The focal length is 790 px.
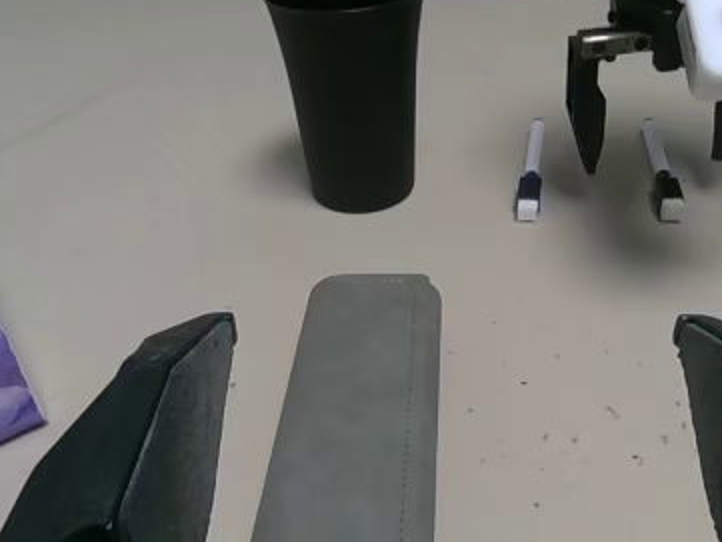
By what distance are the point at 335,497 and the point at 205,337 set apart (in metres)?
0.153

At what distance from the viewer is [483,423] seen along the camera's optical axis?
30.7 centimetres

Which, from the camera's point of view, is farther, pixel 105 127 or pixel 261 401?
pixel 105 127

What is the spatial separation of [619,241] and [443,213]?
9.6 centimetres

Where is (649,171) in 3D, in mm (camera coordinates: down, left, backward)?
(-58, -168, -452)

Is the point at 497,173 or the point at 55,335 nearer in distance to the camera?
the point at 55,335

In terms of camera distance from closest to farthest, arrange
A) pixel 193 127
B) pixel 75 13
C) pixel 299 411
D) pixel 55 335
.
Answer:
pixel 299 411 → pixel 55 335 → pixel 193 127 → pixel 75 13

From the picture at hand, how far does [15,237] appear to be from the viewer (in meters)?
0.451

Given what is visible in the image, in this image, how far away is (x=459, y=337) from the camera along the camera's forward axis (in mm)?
350

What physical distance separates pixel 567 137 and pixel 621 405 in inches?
9.25

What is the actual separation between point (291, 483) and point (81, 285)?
202 mm

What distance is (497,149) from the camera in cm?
49.0

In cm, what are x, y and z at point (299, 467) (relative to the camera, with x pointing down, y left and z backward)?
(6.6, 2.1, -26.3)

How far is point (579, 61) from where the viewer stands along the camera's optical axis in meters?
0.367

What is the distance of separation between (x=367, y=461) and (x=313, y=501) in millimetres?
23

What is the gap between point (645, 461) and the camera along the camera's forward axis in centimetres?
28.3

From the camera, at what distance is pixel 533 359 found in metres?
0.334

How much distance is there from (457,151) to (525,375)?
0.204 metres

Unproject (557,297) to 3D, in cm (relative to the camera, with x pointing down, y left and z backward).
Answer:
(1.2, -9.2, -36.6)

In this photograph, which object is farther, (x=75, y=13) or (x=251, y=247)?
(x=75, y=13)

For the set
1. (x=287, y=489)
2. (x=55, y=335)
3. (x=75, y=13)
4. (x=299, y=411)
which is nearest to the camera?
(x=287, y=489)

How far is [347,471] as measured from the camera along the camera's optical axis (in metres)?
0.260

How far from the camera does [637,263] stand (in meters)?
0.382
